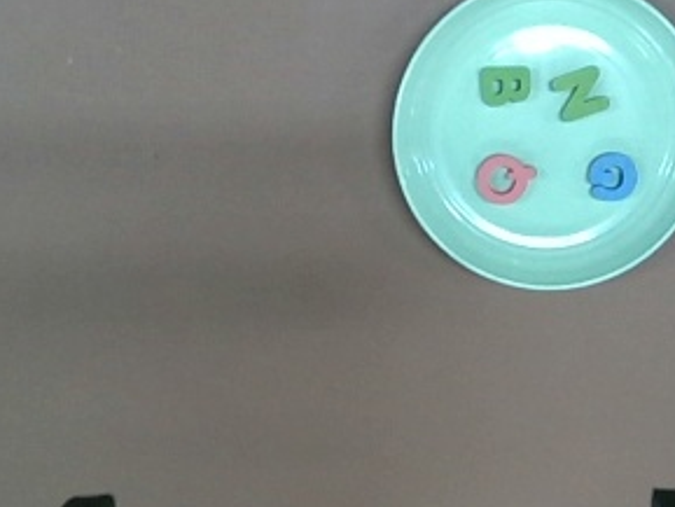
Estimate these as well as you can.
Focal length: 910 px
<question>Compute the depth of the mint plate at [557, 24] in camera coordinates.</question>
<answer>approx. 547 millimetres</answer>
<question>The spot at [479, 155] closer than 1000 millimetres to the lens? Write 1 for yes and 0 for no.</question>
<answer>1</answer>
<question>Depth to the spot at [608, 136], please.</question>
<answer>approx. 561 millimetres</answer>
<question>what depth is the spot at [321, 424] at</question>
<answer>approx. 638 millimetres</answer>
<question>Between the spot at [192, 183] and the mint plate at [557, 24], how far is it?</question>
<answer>approx. 257 millimetres</answer>
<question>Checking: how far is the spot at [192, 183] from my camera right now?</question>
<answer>approx. 606 millimetres</answer>
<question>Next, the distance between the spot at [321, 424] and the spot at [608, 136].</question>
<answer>approx. 275 millimetres</answer>
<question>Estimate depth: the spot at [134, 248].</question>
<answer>approx. 623 millimetres</answer>
